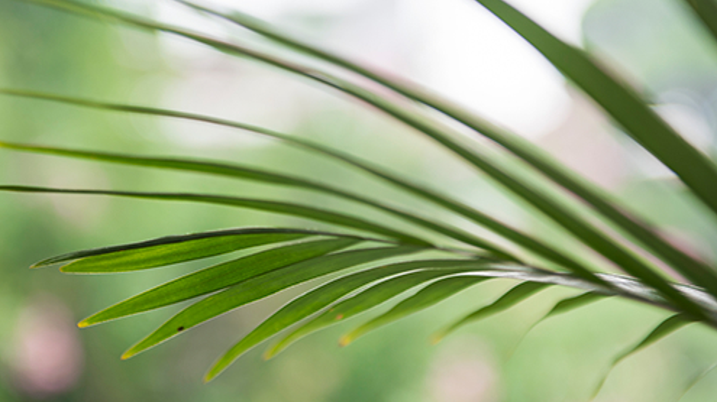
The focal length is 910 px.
**Tell me how far into the scene the leaf blade at (261,289) sits, measured from the camera. A rough figure will do.**
12 inches

**Tell me how far into the scene the dark green leaf at (252,177) sits, measured from the camera. A rough figure will do.**
12 inches

**Tell me how far into the scene the narrow green leaflet at (514,148) sits, measured from the camera. A rough figure will do.**
10 inches

